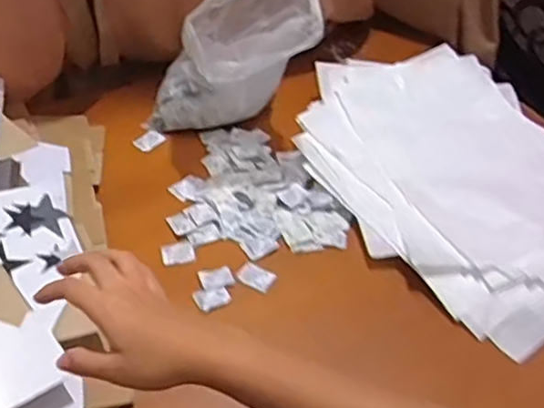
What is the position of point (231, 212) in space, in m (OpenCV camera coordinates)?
(-0.054, 0.011, 0.863)

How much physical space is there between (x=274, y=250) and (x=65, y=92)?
0.476m

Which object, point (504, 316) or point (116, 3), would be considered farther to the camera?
point (116, 3)

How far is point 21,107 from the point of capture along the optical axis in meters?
0.952

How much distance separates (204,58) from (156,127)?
200 millimetres

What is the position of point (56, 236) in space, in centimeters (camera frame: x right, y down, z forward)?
(-24.0, 3.6, 72.4)

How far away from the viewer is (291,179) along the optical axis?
923 mm

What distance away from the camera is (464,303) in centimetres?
77.4

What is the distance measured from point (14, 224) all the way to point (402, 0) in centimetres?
74.9

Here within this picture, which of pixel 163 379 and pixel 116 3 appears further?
pixel 116 3

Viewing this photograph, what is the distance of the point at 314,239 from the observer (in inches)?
33.72

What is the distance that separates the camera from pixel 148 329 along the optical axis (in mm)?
451

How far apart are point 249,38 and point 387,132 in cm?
23.7

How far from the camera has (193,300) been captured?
0.780m

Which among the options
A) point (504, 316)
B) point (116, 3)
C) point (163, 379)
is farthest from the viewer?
point (116, 3)

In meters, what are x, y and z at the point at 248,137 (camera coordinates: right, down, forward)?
(-0.037, -0.096, 0.971)

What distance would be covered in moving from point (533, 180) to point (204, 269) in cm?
44.1

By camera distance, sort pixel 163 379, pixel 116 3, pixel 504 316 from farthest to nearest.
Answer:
pixel 116 3 > pixel 504 316 > pixel 163 379

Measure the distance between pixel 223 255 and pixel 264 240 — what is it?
55 mm

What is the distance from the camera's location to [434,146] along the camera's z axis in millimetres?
945

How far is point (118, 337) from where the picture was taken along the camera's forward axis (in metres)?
0.447

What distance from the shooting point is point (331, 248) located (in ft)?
2.780

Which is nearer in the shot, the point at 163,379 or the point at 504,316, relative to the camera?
the point at 163,379
